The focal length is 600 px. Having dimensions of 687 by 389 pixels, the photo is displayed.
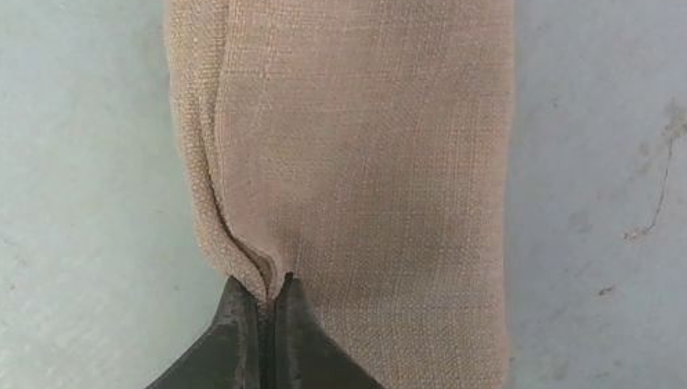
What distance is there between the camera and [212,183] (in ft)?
0.449

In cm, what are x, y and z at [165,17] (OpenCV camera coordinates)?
(-4.3, -4.2, 14.0)

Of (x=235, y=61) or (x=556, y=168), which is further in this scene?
(x=556, y=168)

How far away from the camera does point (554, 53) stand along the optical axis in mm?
175

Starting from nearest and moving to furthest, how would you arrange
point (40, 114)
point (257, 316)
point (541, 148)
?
point (257, 316) → point (40, 114) → point (541, 148)

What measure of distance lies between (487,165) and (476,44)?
0.029 m

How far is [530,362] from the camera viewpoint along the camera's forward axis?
0.173 metres

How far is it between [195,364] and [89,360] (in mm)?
69

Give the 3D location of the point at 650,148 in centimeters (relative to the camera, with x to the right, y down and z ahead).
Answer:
(8.8, -1.3, 18.3)

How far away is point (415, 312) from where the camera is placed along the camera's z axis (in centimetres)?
15.3

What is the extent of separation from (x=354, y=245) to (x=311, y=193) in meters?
0.017

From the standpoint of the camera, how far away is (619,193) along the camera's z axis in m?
0.181

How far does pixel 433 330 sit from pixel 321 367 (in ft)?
0.224

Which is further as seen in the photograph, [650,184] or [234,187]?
[650,184]

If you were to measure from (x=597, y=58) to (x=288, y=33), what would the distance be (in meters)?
0.093

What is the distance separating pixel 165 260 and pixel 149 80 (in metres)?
0.046

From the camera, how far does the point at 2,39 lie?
138 mm

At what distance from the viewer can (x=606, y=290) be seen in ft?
0.588

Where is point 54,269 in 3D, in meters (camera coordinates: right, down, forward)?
(-0.072, 0.018, 0.140)

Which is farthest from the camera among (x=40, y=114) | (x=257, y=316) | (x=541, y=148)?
(x=541, y=148)

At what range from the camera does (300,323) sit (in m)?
0.111

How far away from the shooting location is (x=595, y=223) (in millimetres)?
178

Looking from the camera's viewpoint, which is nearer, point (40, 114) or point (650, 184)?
point (40, 114)
